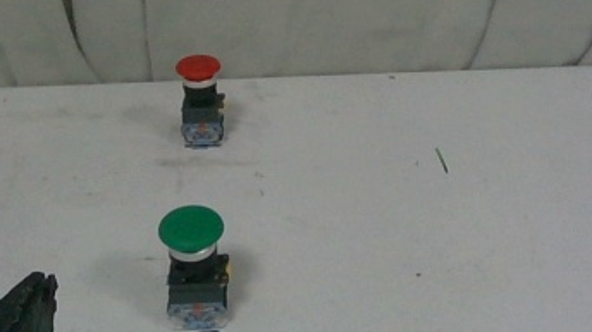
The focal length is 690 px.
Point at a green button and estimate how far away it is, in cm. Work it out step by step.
Location: (191, 229)
Opposite edges: (159, 228), (222, 228)
Span in the image = 222 - 159 = 63 px
Actual span ~ 3.7 cm
Depth = focal length * actual span / span in the image = 690 * 3.7 / 63 = 40.5 cm
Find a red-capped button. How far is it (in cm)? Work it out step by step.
Location: (195, 69)
Opposite edges: (176, 68), (219, 68)
Span in the image = 219 - 176 = 43 px
Actual span ~ 3.6 cm
Depth = focal length * actual span / span in the image = 690 * 3.6 / 43 = 57.8 cm
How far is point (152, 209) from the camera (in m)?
0.537
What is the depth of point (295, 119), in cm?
64.5
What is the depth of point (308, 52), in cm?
69.7
